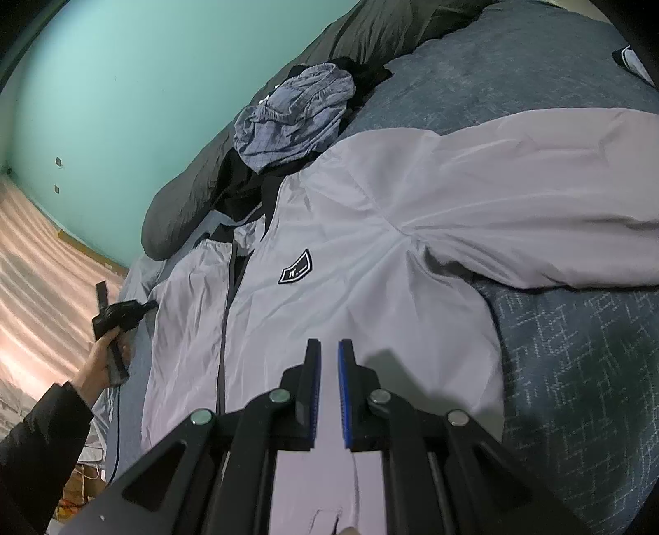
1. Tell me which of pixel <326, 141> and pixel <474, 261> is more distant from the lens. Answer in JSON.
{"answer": "pixel <326, 141>"}
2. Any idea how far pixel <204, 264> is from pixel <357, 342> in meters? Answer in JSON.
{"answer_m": 0.283}
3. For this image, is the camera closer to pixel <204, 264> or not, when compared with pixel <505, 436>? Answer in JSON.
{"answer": false}
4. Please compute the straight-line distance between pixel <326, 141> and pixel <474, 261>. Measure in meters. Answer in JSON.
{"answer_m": 0.415}
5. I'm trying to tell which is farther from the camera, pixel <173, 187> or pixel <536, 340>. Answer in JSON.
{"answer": "pixel <173, 187>"}
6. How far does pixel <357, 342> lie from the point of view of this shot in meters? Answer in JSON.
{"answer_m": 0.153}
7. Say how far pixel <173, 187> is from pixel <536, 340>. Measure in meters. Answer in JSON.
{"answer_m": 1.342}
